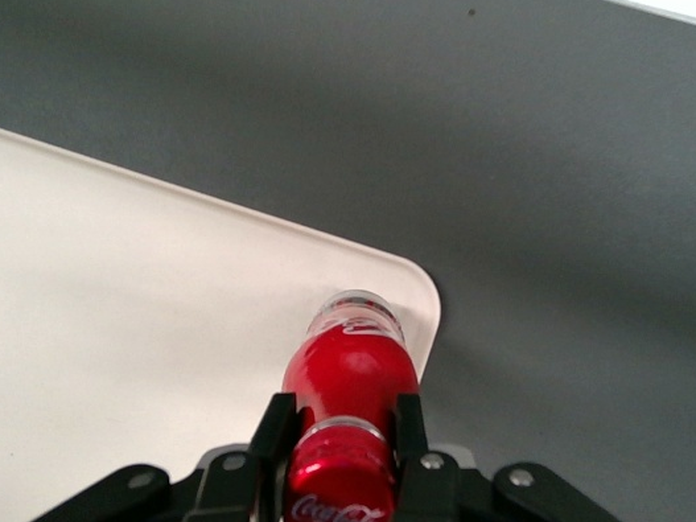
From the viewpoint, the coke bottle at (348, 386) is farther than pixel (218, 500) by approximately 52 mm.
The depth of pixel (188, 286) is 331 mm.
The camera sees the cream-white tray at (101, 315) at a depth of 334 mm.
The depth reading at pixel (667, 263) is 312 mm.
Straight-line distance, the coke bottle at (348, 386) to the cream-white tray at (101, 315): 244 mm.
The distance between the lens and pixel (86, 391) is 334 mm.
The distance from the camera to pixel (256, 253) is 328 mm.
